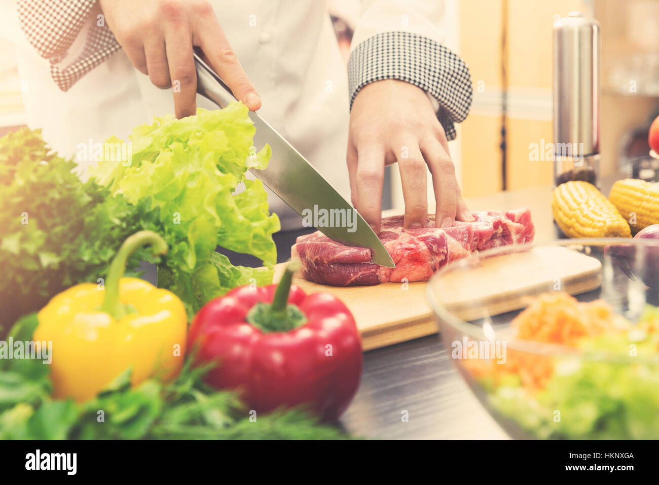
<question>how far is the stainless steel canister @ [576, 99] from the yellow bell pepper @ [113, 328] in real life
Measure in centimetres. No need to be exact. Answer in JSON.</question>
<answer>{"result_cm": 58}</answer>
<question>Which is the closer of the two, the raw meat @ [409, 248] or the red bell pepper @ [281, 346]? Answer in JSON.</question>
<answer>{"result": "red bell pepper"}</answer>
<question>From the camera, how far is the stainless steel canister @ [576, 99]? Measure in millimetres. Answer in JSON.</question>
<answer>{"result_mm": 975}</answer>
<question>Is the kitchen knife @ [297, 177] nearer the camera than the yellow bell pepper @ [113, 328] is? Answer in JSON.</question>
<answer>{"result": false}</answer>
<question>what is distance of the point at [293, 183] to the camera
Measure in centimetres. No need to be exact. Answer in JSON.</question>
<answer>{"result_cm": 79}</answer>
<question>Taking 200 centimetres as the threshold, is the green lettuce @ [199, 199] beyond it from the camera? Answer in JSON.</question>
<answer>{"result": false}</answer>
